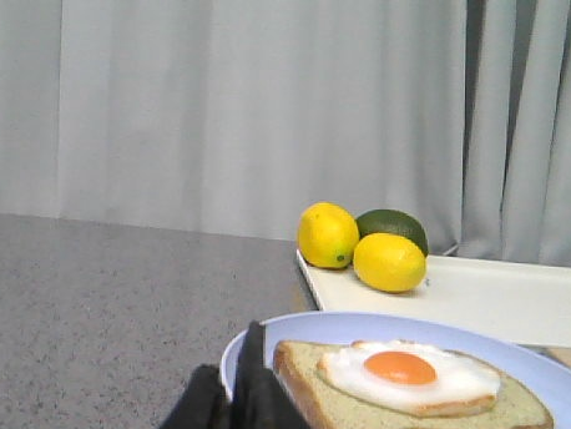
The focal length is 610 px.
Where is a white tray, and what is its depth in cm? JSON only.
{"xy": [526, 304], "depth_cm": 62.2}
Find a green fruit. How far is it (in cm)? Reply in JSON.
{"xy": [377, 221], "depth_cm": 66.9}
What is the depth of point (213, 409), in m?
0.106
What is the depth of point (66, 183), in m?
0.777
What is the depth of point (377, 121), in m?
0.767
